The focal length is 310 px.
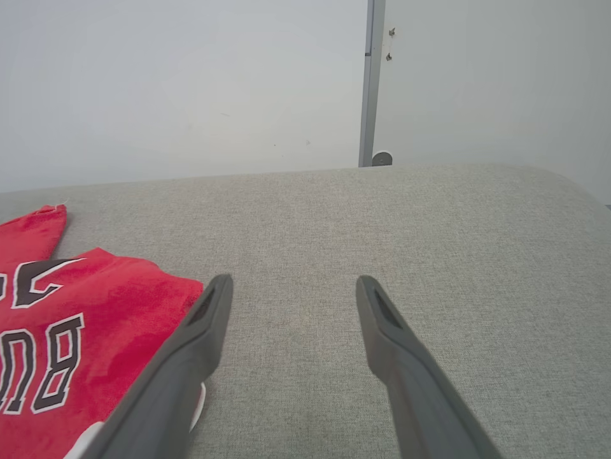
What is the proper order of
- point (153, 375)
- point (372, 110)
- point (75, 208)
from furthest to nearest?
point (372, 110) > point (75, 208) > point (153, 375)

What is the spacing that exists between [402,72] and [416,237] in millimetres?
439

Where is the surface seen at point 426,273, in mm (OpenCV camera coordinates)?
(101, 37, 263)

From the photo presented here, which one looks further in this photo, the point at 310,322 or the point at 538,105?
the point at 538,105

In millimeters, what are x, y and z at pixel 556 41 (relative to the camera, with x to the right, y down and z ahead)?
(446, -334, 578)

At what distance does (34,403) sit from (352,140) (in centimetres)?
59.0

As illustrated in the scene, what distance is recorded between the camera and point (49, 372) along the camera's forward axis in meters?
0.20

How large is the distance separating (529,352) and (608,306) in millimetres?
91

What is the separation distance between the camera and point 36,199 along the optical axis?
413 millimetres

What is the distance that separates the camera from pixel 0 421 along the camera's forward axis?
0.18m

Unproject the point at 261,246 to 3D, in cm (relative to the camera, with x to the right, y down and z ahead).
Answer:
(-4.1, 1.6, 29.4)

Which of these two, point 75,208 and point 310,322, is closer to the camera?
point 310,322

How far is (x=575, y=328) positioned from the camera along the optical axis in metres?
0.22

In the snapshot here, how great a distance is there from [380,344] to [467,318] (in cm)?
17.8

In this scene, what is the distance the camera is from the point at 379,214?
330 mm

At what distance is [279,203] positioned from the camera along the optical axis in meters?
0.36

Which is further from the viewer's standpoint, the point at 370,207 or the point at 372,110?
the point at 372,110

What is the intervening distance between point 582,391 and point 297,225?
0.25 m

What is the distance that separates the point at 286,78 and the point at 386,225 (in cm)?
36.6

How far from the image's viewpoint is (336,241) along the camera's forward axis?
11.70 inches

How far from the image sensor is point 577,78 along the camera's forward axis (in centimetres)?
61.6

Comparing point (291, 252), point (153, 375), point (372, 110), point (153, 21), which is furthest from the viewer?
point (372, 110)

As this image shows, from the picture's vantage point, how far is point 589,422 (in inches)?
6.86
